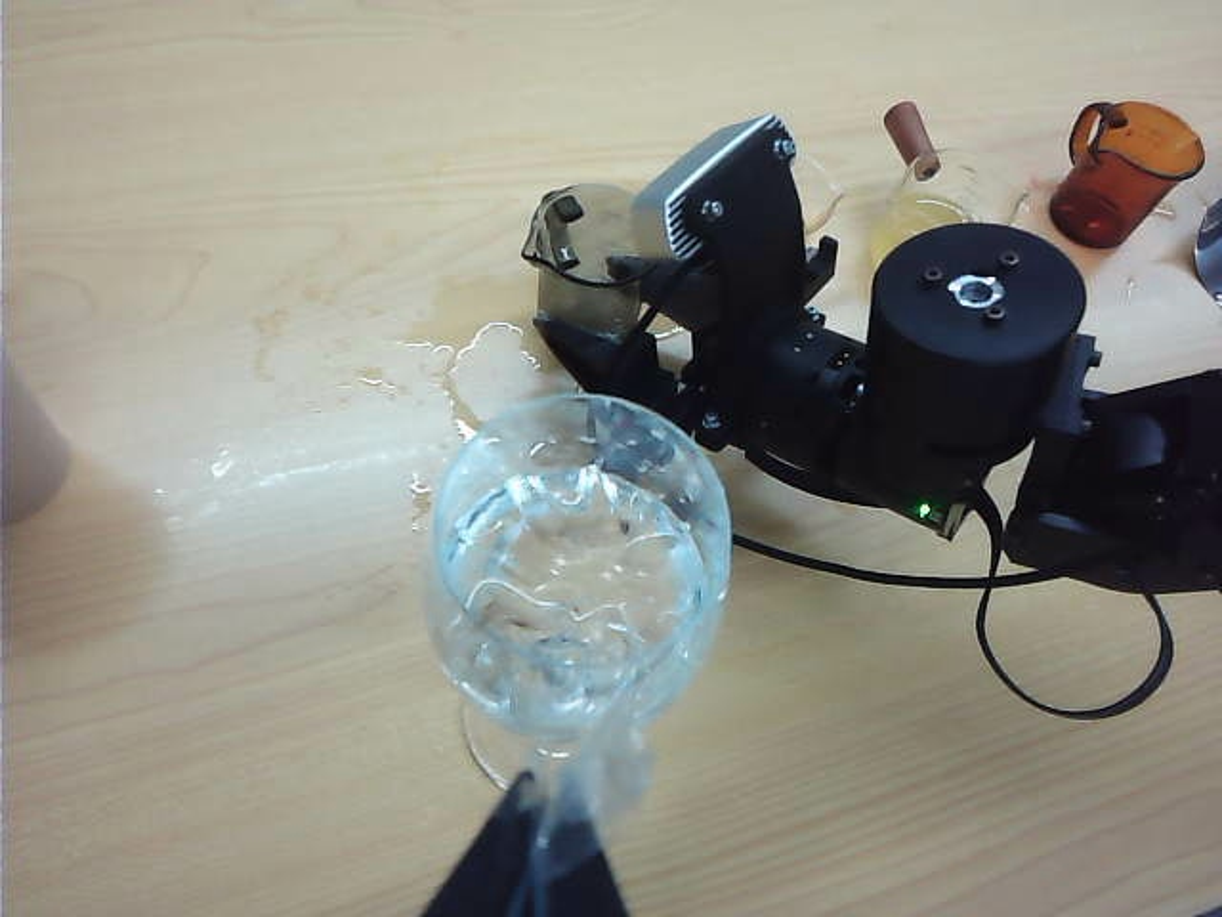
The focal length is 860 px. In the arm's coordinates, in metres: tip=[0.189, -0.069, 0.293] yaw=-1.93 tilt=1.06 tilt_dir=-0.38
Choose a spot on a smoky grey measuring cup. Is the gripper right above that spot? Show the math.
Smoky grey measuring cup: at (583, 268)
Where the gripper would land: below the image
Offset right in the image ≈ -0.005 m
Offset up in the image ≈ 0.259 m
Image right, in the arm's axes = (cos(yaw), sin(yaw)) = (cos(-1.93), sin(-1.93)) = (-0.352, -0.936)
Image up, in the arm's axes = (-sin(yaw), cos(yaw)) = (0.936, -0.352)
Move = offset right * image right + offset up * image up = -0.005 * (-0.352, -0.936) + 0.259 * (0.936, -0.352) = (0.244, -0.086) m
Target = tip + move = (0.189, -0.069) + (0.244, -0.086) = (0.433, -0.155) m
Distance to move = sqrt(0.244^2 + (-0.086)^2) = 0.259 m
Lined up (within 0.02 m)? 0.259 >= 0.02, so no
